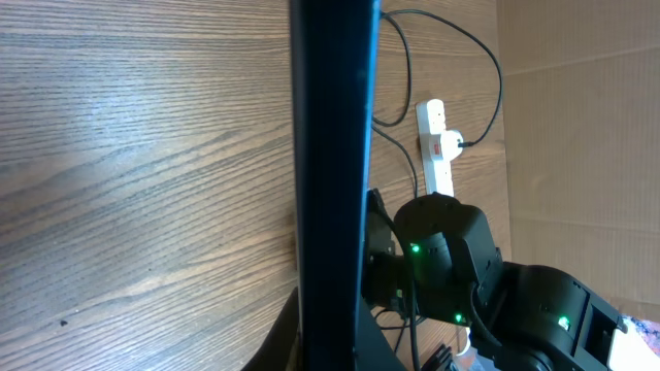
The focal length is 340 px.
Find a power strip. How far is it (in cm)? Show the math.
Location: (440, 139)
Edges: (421, 150), (457, 145)
Span in the image = sqrt((457 - 421)**2 + (150 - 145)**2) = 36 px
Physical span ~ 6.2 cm
Distance = focal length * physical span / span in the image = 340 * 6.2 / 36 = 58.6 cm
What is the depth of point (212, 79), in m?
0.340
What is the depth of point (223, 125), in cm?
34.8
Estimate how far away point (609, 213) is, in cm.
75.0
